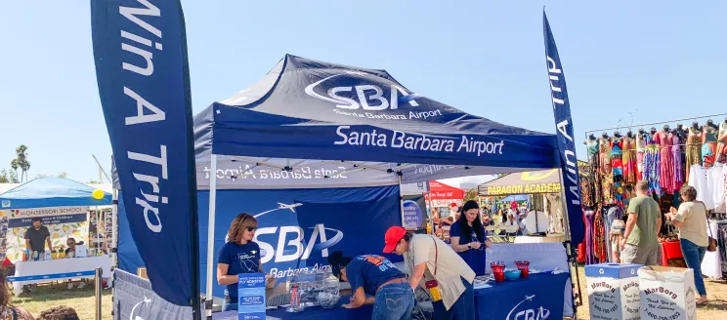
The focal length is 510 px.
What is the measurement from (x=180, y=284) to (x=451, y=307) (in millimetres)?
2235

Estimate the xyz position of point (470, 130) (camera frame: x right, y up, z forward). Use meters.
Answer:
(0.93, 0.26, 4.40)

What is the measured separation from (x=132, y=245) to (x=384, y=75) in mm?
3220

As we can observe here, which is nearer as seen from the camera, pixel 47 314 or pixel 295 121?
pixel 47 314

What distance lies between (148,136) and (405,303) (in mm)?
1894

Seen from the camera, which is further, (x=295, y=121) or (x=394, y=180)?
(x=394, y=180)

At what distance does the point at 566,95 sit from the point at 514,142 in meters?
1.08

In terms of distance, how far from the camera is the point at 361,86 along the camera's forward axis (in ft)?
16.1

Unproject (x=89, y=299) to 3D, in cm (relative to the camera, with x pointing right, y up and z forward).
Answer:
(-461, -234, 851)

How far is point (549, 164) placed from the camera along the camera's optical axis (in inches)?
183

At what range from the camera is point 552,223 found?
14031mm

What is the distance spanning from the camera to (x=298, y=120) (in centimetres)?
351

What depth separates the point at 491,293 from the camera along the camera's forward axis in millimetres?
4156

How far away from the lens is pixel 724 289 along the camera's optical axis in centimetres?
708

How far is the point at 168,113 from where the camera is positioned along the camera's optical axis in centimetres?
237

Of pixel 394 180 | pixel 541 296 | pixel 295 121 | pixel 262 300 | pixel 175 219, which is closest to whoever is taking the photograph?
pixel 175 219

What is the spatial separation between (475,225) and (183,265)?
3.23 m

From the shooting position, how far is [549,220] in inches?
553

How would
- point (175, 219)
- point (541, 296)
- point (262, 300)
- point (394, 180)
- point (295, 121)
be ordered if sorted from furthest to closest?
point (394, 180) > point (541, 296) > point (295, 121) > point (262, 300) > point (175, 219)

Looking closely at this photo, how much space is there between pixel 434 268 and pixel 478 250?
1275mm

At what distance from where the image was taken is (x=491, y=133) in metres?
4.42

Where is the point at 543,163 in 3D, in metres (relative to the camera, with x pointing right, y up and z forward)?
(1.65, -0.03, 4.64)

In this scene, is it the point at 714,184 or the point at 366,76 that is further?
the point at 714,184
